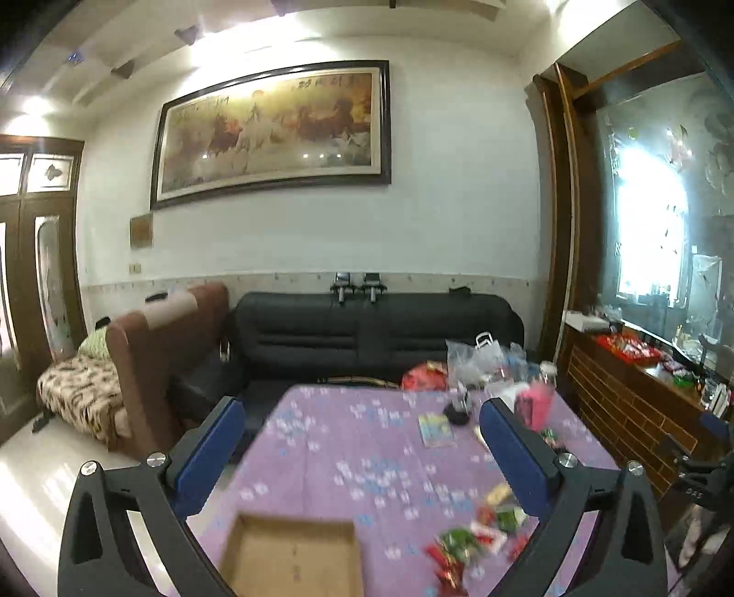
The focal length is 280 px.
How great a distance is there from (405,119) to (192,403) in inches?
82.05

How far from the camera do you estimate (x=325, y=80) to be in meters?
1.418

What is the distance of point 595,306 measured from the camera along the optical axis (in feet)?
3.969

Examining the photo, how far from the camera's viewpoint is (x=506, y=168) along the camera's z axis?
1555mm

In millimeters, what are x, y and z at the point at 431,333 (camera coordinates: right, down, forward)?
(399, 94, 1600)

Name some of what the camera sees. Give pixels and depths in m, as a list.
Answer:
- purple-clothed counter [358, 441]: 0.624 m

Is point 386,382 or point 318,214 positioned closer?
point 386,382

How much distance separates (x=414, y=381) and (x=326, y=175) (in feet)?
4.339

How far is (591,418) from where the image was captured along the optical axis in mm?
962

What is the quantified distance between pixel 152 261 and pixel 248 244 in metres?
0.940

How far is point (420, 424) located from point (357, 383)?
88.3 centimetres

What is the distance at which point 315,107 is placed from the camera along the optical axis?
1.479 metres

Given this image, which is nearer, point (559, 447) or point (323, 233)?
point (559, 447)

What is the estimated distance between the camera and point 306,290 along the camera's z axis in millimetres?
1809

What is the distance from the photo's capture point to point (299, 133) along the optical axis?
5.026ft

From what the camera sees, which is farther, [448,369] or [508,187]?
[508,187]

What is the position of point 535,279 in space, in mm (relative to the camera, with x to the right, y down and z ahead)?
(1235, -266, 1741)

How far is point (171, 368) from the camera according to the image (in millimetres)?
1190
